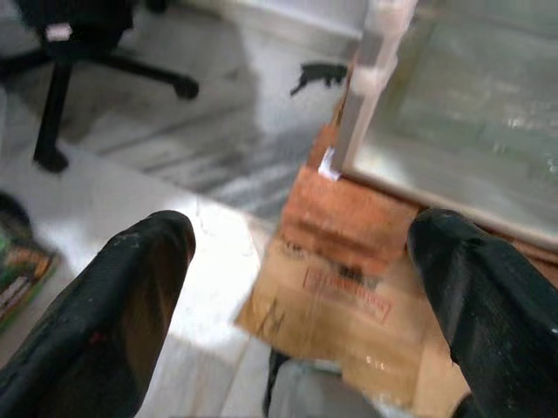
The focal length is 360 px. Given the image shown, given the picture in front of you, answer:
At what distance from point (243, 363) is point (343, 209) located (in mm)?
362

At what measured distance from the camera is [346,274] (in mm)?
722

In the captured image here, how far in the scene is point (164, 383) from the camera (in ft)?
2.209

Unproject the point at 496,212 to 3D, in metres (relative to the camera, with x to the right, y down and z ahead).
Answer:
(0.311, 0.002, 0.504)

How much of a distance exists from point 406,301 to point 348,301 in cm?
11.6

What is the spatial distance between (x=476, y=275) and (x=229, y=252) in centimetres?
70.5

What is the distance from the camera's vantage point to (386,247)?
555 millimetres

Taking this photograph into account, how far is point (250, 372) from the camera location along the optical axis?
2.221 feet

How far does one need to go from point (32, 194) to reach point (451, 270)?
38.48 inches

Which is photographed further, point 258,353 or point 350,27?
point 350,27

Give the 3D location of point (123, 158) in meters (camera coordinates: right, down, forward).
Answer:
(-0.380, -0.125, 0.845)

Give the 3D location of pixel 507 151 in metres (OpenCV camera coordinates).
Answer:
(0.323, -0.085, 0.497)

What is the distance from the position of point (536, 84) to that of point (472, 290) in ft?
1.412

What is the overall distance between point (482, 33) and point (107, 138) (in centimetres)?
81.0

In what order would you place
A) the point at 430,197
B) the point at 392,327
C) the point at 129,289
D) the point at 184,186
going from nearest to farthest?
the point at 129,289, the point at 430,197, the point at 392,327, the point at 184,186

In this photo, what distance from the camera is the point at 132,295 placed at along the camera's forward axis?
6.3 cm

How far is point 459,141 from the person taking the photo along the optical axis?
0.517 m

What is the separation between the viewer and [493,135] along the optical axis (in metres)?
0.480

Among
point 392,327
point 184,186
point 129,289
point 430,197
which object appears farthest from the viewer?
point 184,186

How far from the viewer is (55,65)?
0.825m

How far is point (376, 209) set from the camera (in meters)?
0.573

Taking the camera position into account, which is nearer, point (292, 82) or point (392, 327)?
point (392, 327)

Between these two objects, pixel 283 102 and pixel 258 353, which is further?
pixel 283 102
